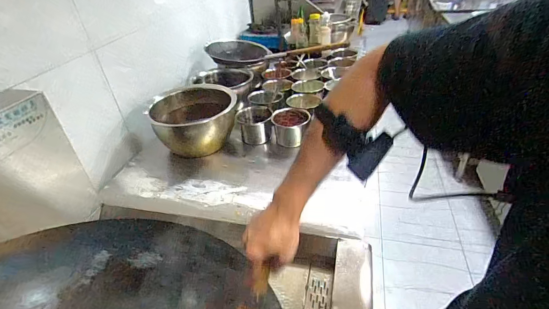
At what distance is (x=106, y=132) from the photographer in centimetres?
97.4

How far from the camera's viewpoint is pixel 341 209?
1726 millimetres

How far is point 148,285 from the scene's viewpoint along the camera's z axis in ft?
2.004

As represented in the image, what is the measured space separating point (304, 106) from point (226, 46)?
598 mm

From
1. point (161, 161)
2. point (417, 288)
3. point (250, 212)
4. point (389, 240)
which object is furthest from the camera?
point (389, 240)

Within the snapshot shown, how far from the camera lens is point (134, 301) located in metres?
0.593

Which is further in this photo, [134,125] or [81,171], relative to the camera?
[134,125]

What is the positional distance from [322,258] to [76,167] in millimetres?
680

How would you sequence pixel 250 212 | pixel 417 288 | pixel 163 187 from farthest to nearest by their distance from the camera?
pixel 417 288, pixel 163 187, pixel 250 212

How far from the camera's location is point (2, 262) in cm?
55.2

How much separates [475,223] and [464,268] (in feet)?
1.005

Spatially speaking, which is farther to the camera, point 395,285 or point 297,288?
point 395,285

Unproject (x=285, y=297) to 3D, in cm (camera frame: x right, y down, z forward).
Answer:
(2.3, 31.3, 66.8)

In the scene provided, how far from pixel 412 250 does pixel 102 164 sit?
4.721ft

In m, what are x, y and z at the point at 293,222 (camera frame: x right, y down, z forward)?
(0.027, 0.094, 0.424)

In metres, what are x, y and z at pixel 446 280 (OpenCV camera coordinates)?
(0.791, 0.580, 1.400)

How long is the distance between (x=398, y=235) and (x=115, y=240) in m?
1.390

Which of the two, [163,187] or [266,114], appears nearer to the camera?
[163,187]

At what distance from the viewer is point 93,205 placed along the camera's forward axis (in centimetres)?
91.2

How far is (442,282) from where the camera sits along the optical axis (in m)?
1.398

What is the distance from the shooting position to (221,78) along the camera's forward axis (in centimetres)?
135.5

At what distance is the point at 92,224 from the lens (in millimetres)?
637

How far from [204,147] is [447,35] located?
813 mm
